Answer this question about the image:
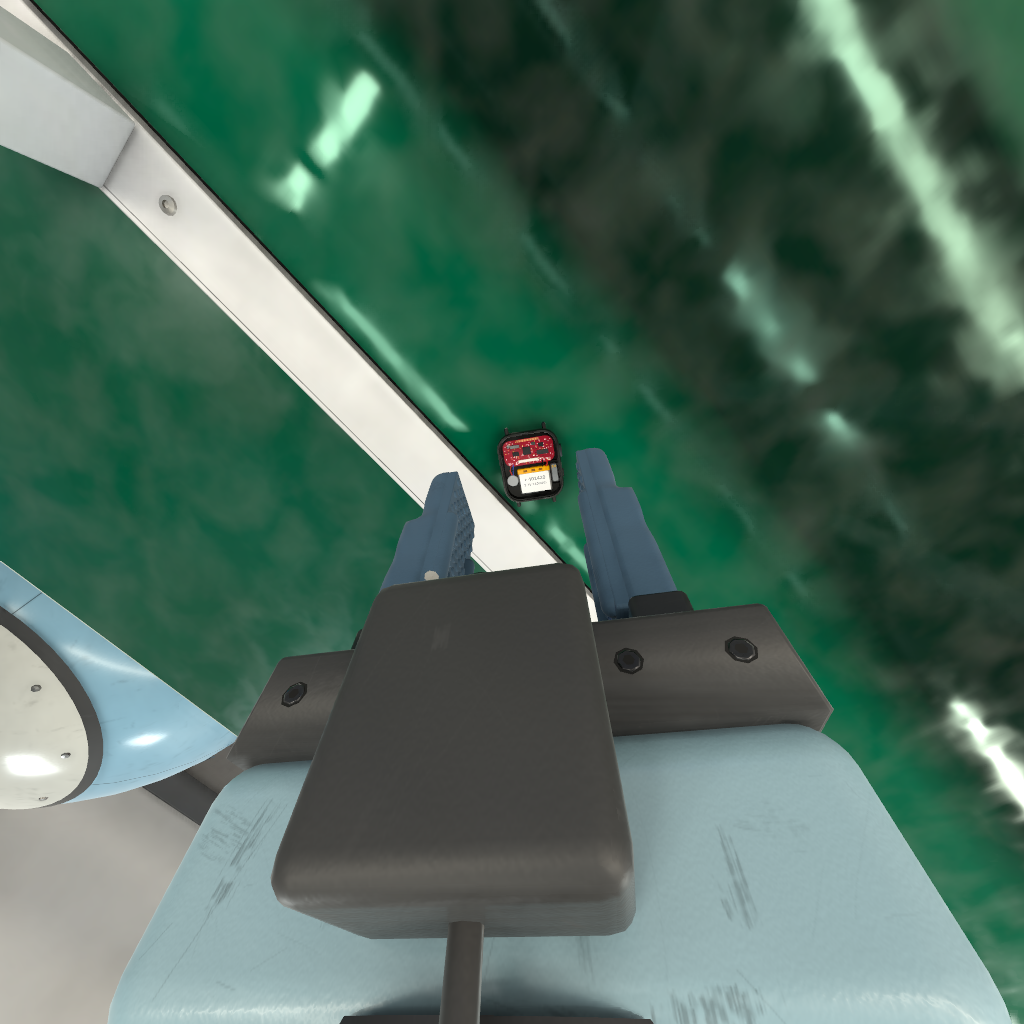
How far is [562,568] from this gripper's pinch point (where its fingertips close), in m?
0.104

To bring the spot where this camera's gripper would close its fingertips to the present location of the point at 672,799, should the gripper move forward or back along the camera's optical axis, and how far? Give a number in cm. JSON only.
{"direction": "back", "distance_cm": 10.9}

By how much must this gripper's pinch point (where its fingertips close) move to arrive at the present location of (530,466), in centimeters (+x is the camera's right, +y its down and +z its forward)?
(0.8, -2.0, 8.9)

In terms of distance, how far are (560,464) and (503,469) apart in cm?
3.5

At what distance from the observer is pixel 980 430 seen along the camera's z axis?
0.225m

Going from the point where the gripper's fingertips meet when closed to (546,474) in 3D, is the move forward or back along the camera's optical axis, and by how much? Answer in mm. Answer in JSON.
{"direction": "forward", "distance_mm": 85}

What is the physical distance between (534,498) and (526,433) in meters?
0.041

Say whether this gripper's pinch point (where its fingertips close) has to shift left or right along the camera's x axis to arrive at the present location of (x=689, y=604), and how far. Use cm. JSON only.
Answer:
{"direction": "right", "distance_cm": 3.3}

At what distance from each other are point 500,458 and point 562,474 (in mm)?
39

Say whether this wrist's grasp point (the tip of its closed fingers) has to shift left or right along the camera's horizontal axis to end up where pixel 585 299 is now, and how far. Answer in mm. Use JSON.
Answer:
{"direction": "right", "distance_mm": 37}

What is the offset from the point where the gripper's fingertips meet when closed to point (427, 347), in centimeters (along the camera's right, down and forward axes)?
(-5.4, -8.9, 7.4)

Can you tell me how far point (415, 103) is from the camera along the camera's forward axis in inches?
7.68

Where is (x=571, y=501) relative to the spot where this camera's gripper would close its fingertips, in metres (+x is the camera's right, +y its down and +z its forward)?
(0.035, 0.002, 0.098)

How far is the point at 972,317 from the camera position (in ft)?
0.681

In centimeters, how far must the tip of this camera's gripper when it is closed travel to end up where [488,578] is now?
10.4

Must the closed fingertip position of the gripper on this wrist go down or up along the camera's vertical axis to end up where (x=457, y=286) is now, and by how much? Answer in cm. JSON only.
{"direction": "up", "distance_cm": 11.8}

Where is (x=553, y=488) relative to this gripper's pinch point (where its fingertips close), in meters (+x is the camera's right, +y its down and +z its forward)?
(0.023, -0.006, 0.092)

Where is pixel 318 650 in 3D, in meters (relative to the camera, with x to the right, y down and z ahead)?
(-0.151, 0.108, 0.305)

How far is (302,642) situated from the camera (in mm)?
304

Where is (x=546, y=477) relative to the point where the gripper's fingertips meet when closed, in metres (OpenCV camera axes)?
(0.017, -0.013, 0.086)
